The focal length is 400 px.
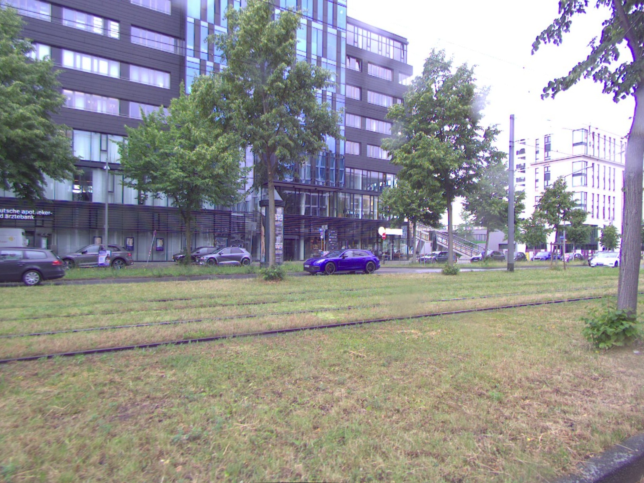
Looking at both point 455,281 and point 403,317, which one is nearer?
point 403,317

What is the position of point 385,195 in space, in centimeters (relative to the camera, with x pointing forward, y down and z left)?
(3618, -403, -571)

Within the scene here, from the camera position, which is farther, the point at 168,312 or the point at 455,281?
the point at 455,281

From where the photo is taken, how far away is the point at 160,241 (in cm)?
3645

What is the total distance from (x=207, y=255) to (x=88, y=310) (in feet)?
77.6

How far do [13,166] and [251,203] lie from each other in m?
26.0

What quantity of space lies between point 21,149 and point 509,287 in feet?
73.4

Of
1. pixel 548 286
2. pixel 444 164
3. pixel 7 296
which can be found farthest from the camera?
pixel 444 164

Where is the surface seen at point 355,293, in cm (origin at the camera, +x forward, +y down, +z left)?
(1135, 142, -94)

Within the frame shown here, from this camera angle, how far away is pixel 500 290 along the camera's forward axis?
1251 centimetres

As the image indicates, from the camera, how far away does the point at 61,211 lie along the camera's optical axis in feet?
105

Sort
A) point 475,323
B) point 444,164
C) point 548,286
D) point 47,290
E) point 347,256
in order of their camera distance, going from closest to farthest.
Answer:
1. point 475,323
2. point 47,290
3. point 548,286
4. point 444,164
5. point 347,256

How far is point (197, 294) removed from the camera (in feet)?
34.3

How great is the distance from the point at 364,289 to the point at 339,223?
116 feet

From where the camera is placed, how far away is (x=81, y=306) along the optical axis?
812 cm

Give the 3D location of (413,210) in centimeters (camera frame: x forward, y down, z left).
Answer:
(3318, -243, -755)

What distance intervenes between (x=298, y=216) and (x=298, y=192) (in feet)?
9.22

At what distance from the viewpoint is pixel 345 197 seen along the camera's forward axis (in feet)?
175

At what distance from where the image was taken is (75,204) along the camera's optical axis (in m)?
32.5

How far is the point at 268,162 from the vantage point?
14789mm

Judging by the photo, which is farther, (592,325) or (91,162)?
(91,162)

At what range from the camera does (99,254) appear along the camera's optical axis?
885 inches

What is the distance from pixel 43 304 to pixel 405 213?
29737 mm
